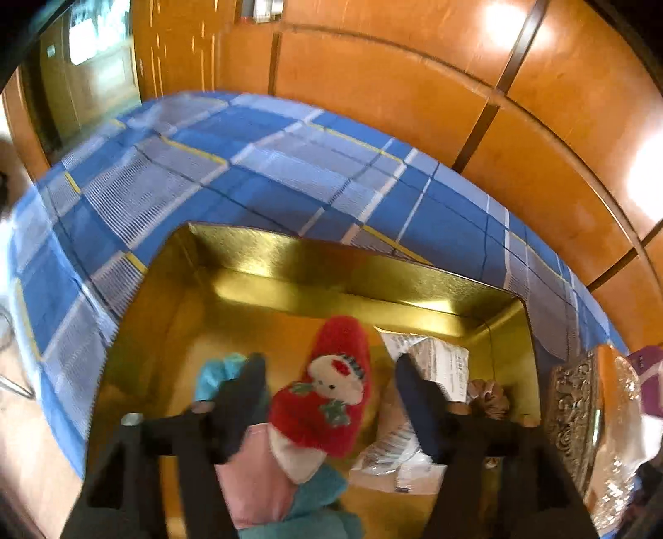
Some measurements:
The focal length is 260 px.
Find the distance between the spot at (502, 126) and the camera. (in centimetres) Round it. Say it as you would aloud.
=> Twenty-five centimetres.
Locate the gold box with one point. If it isn't there, say "skip".
=> (290, 257)
Need depth of the spot at (332, 304) from the camera. (in centimetres) Round it. Say it as you would aloud.
=> Twenty centimetres.
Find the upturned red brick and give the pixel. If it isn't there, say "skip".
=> skip
Locate the snowman with one point. If it isn't there, say "skip".
=> (332, 398)
